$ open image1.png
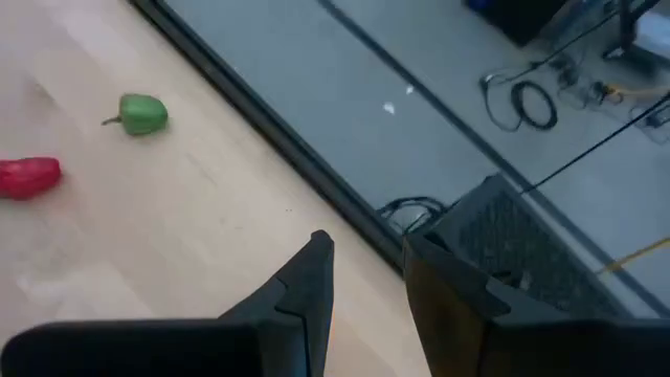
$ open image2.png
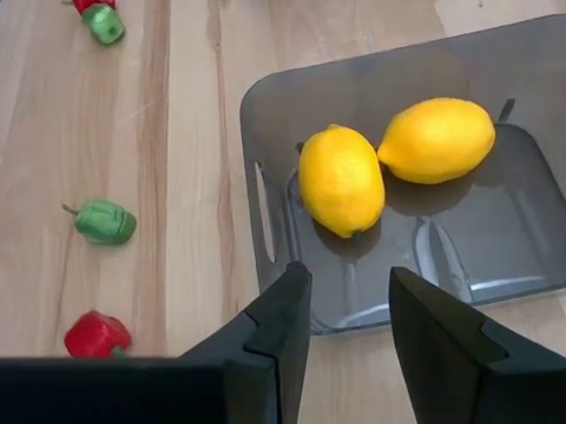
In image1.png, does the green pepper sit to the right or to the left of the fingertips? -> left
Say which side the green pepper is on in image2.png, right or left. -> left
